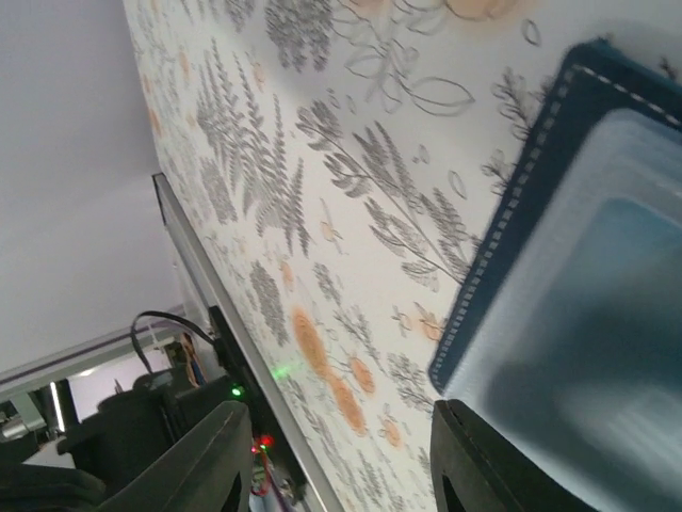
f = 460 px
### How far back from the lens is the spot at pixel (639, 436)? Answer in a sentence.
As far as I can tell, the spot at pixel (639, 436) is 70 mm from the camera.

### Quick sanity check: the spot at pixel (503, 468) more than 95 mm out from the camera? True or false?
False

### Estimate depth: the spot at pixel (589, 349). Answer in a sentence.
In this image, the depth of the spot at pixel (589, 349) is roughly 72 mm.

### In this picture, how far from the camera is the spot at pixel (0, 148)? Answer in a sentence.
The z-distance from the camera to the spot at pixel (0, 148) is 461 mm.

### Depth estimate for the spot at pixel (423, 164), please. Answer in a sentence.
From the viewpoint of this photo, the spot at pixel (423, 164) is 118 mm away.

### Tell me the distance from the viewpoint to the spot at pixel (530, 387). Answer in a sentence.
The spot at pixel (530, 387) appears at a camera distance of 87 mm.

